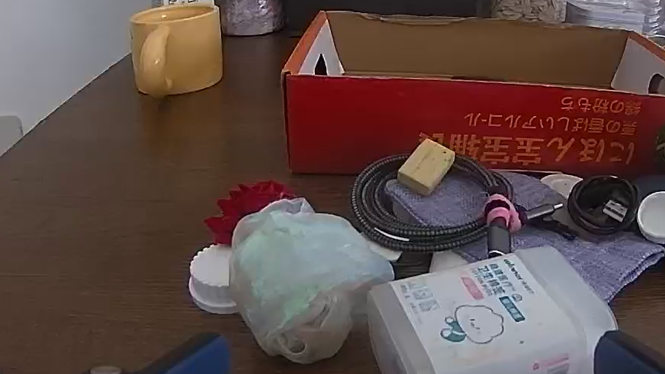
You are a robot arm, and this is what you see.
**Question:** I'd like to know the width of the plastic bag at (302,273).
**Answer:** 6.0 cm.

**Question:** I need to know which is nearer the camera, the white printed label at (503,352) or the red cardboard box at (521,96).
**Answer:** The white printed label.

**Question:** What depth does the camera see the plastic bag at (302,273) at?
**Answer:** 21.6 cm.

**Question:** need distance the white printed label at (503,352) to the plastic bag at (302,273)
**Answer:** 8.1 cm.

